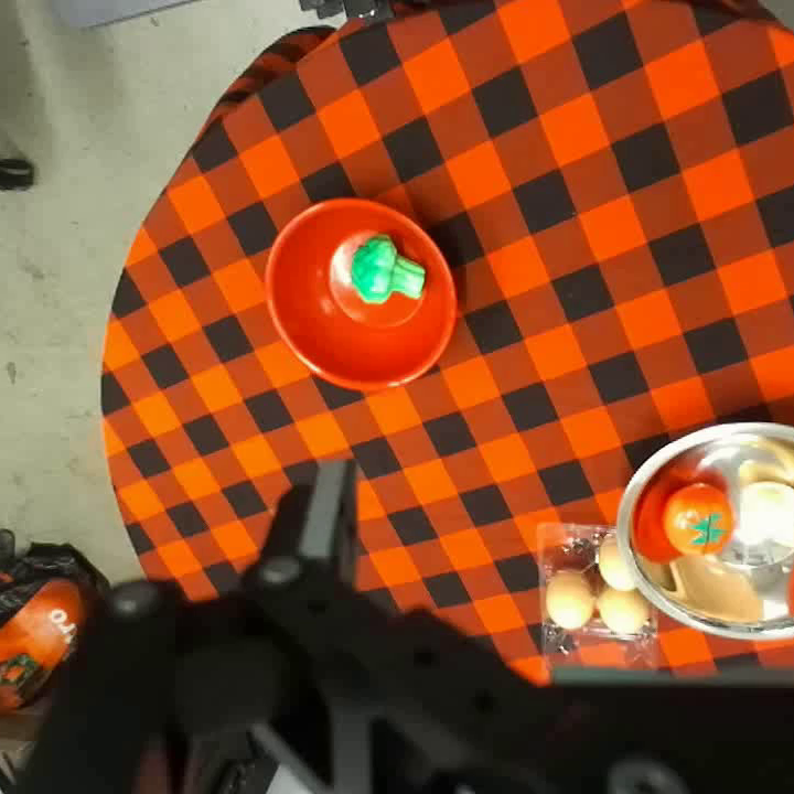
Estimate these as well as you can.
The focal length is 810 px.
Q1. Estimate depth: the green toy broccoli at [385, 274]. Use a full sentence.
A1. The estimated depth of the green toy broccoli at [385, 274] from the camera is 62.4 cm.

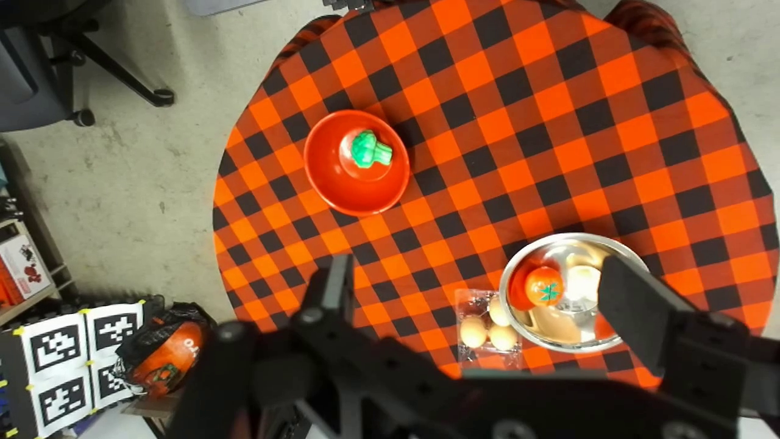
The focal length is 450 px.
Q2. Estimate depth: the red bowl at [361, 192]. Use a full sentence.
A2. The estimated depth of the red bowl at [361, 192] from the camera is 70.8 cm.

